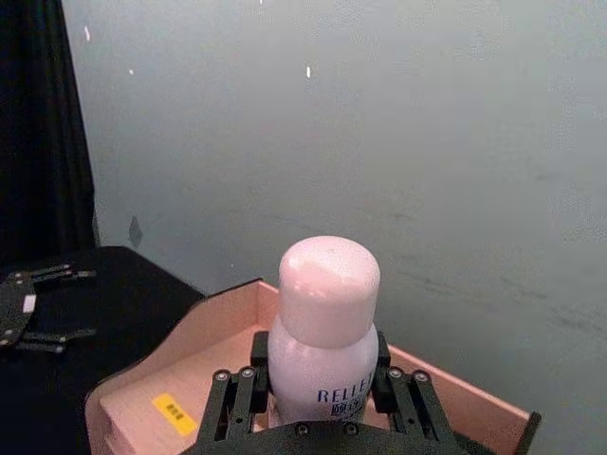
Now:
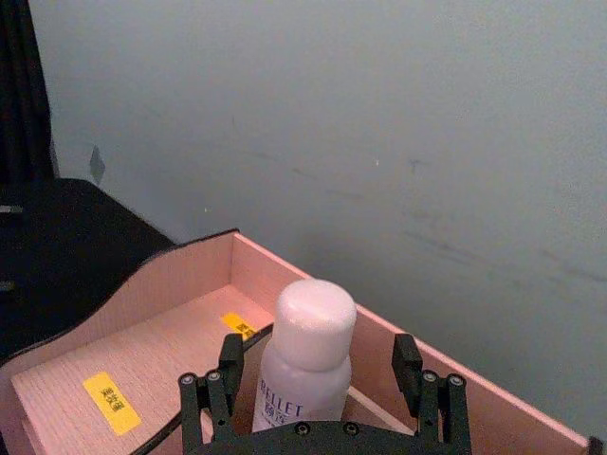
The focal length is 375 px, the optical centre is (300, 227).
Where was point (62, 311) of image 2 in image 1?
[117, 357]
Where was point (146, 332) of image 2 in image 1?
[194, 363]
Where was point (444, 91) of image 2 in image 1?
[412, 162]
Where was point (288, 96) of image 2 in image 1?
[296, 169]
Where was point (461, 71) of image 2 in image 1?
[422, 147]
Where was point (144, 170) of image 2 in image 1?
[178, 234]
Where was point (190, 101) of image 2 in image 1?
[216, 177]
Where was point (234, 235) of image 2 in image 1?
[259, 283]
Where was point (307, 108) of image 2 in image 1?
[312, 178]
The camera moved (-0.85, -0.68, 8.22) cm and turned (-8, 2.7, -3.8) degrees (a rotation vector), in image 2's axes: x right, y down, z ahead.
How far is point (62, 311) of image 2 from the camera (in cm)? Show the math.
Match in image 1: (117, 357)
Lens distortion: small
Corrected for the turn = (117, 357) rotated by (8, -2.7, 3.8) degrees = (95, 291)
Shift in x = 95 - 62 = 33 px
Pixels from centre = 95 - 300 = -205 px
Depth = (focal length * move right - pixels from centre * move ahead) / shift = (375 * (-0.85) - (-205) * 8.22) / 33 = (-318.75 - (-1685.1)) / 33 = 1366.35 / 33 = 41.4 cm
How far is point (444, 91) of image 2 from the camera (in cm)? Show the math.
Match in image 1: (412, 162)
Lens distortion: small
Corrected for the turn = (412, 162) rotated by (8, -2.7, 3.8) degrees = (402, 115)
Shift in x = 402 - 444 = -42 px
Pixels from centre = 402 - 300 = 102 px
Depth = (focal length * move right - pixels from centre * move ahead) / shift = (375 * (-0.85) - 102 * 8.22) / (-42) = (-318.75 - 838.44) / (-42) = -1157.19 / (-42) = 27.6 cm
